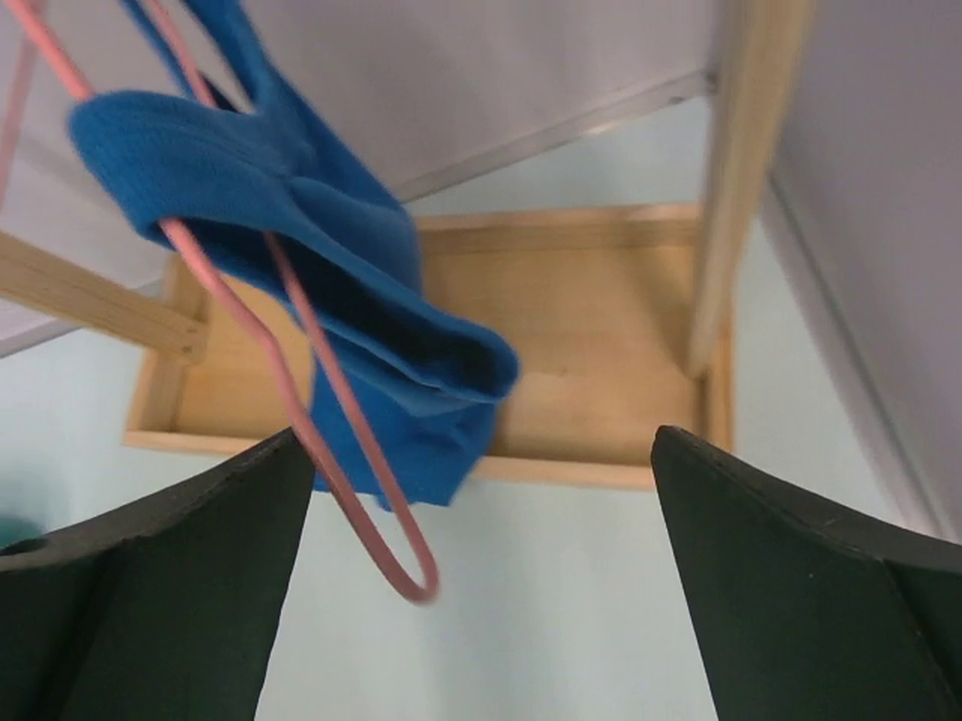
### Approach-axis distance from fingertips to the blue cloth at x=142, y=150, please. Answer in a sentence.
The forward offset of the blue cloth from the gripper's fingertips along the gripper's axis is 40 mm.

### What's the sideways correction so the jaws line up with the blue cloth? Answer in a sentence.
Taken left-right from the claw, the blue cloth is located 77 mm left.

